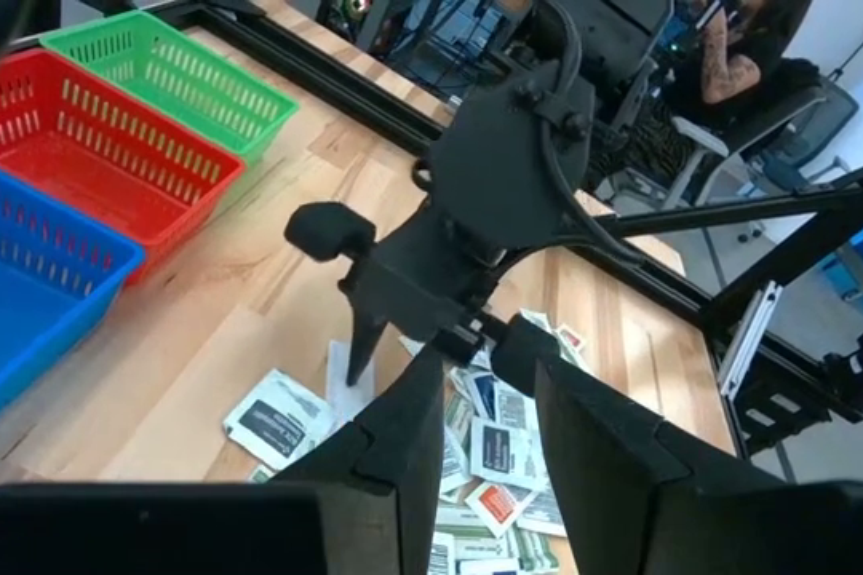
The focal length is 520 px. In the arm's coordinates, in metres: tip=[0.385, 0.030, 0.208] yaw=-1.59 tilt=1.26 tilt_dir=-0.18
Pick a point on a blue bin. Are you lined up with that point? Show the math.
Blue bin: pixel (32, 265)
Spot straight below the gripper: below the picture
Gap right in the picture ≈ -0.184 m
Gap up in the picture ≈ 0.162 m
Picture right, in the arm's axes = (cos(yaw), sin(yaw)) = (cos(-1.59), sin(-1.59)) = (-0.019, -1.000)
Picture up, in the arm's axes = (-sin(yaw), cos(yaw)) = (1.000, -0.019)
Move = gap right × picture right + gap up × picture up = -0.184 × (-0.019, -1.000) + 0.162 × (1.000, -0.019) = (0.165, 0.181) m
New position = tip + move = (0.385, 0.030) + (0.165, 0.181) = (0.550, 0.211) m
Length of the move = √(0.165² + 0.181²) = 0.245 m
Lined up (within 0.02 m)? 0.245 ≥ 0.02, so no
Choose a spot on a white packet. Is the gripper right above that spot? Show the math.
White packet: pixel (280, 422)
Spot straight below the gripper: below the picture
Gap right in the picture ≈ -0.024 m
Gap up in the picture ≈ 0.118 m
Picture right, in the arm's axes = (cos(yaw), sin(yaw)) = (cos(-1.59), sin(-1.59)) = (-0.019, -1.000)
Picture up, in the arm's axes = (-sin(yaw), cos(yaw)) = (1.000, -0.019)
Move = gap right × picture right + gap up × picture up = -0.024 × (-0.019, -1.000) + 0.118 × (1.000, -0.019) = (0.118, 0.022) m
New position = tip + move = (0.385, 0.030) + (0.118, 0.022) = (0.503, 0.052) m
Length of the move = √(0.118² + 0.022²) = 0.120 m
Lined up (within 0.02 m)? 0.120 ≥ 0.02, so no
